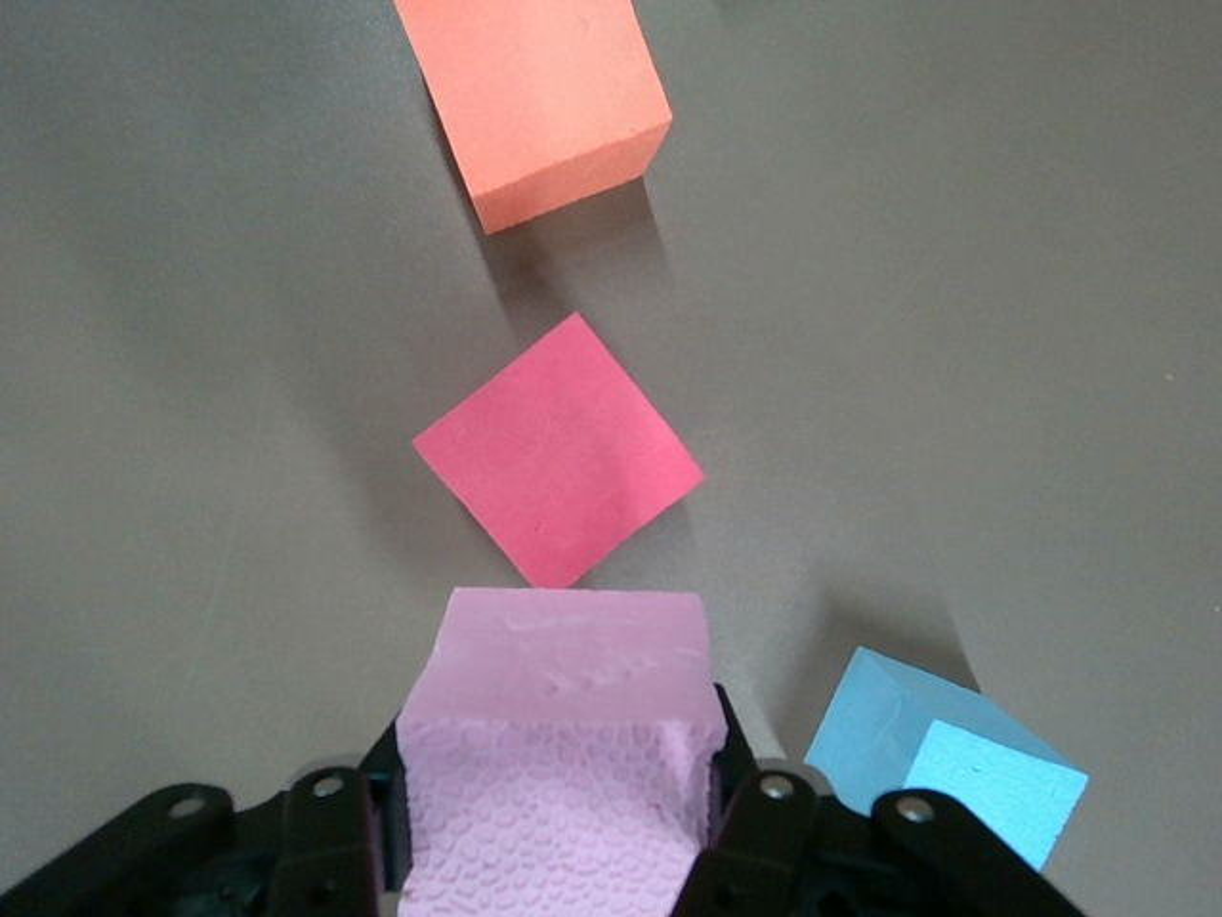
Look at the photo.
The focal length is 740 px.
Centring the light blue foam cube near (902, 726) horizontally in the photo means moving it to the left.
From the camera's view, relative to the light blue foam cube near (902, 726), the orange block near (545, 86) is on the left.
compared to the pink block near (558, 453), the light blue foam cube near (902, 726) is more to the right in this shot.
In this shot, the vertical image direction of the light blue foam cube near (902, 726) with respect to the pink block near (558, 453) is down.
